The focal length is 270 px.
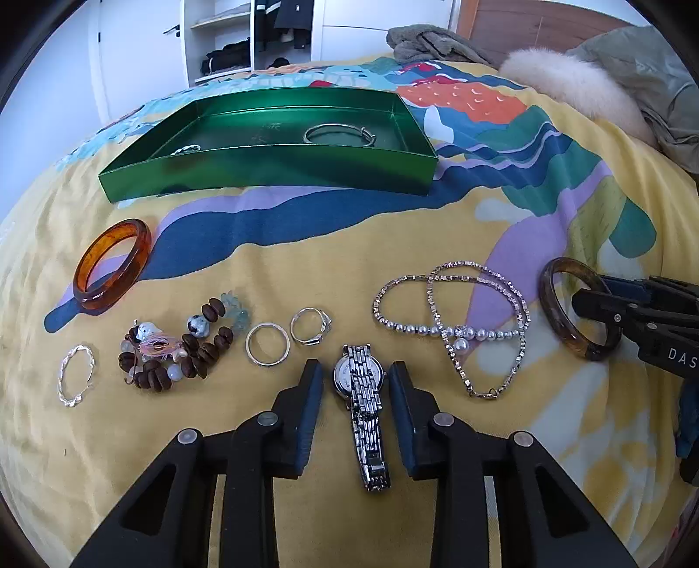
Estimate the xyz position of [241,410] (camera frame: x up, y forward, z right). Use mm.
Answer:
(-46, 96, -46)

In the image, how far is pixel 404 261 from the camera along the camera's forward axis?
145 mm

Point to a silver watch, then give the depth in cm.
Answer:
(362, 401), 9.7 cm

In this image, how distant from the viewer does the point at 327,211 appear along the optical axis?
0.166m

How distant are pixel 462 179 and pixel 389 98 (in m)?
0.206

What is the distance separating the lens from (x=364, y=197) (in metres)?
0.178

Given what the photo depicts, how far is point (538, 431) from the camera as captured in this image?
0.091 meters

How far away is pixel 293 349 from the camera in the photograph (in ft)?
0.372

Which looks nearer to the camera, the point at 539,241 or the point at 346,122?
the point at 539,241

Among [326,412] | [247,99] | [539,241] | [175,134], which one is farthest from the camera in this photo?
[247,99]

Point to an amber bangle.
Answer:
(114, 264)

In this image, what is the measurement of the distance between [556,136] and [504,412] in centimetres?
31.1

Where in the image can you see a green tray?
[261, 168]

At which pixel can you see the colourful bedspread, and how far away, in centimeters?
[305, 244], 14.8 centimeters

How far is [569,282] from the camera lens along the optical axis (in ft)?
0.464

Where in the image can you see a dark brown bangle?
(555, 314)

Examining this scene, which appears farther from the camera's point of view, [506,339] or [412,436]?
[506,339]

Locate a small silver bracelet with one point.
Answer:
[186, 149]

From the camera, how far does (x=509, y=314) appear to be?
12.7 centimetres

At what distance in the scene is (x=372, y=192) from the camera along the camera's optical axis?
0.601 ft

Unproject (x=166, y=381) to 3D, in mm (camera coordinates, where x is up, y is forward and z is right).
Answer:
(-37, 95, -85)

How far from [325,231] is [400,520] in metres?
0.151

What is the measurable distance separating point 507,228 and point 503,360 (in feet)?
0.328
